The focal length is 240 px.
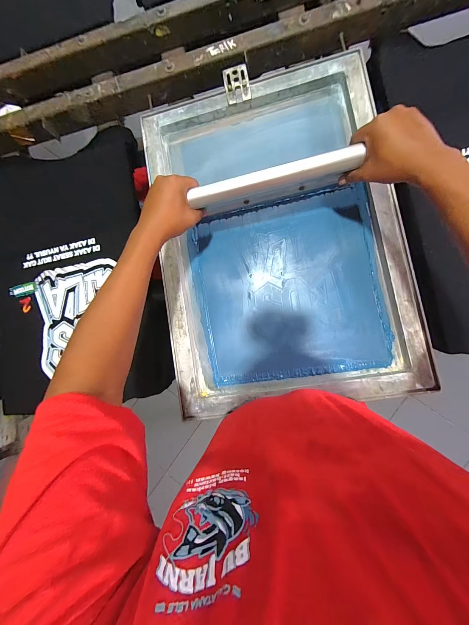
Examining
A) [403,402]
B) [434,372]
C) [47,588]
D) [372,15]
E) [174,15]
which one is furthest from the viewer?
[403,402]

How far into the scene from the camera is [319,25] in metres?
0.488

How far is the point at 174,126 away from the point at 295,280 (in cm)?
44.1

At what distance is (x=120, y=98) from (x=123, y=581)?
31.72 inches

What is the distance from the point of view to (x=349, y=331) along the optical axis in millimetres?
472

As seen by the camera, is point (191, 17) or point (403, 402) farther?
point (403, 402)

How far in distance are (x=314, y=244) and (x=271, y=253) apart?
91 millimetres

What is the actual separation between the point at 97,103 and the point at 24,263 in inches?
16.38

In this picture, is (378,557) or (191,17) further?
(191,17)

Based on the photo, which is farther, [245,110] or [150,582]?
[245,110]

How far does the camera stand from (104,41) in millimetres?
558

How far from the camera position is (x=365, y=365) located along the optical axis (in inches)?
18.19

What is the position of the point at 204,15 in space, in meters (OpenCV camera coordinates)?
(-0.069, -0.673, 0.542)

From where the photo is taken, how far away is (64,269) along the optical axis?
1.904ft

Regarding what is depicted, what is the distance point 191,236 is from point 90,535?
0.489 metres

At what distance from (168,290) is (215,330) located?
5.13 inches

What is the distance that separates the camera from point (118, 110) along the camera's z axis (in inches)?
22.84

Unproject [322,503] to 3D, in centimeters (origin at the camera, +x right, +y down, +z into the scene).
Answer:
(7.0, 15.2, 19.0)

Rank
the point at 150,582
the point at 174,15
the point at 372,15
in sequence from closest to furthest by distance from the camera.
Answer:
the point at 150,582 → the point at 372,15 → the point at 174,15

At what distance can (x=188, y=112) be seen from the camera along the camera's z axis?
0.527 meters

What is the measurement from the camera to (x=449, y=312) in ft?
1.461

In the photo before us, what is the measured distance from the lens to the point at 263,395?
467 millimetres

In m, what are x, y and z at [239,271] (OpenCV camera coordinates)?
(0.010, -0.088, 0.512)
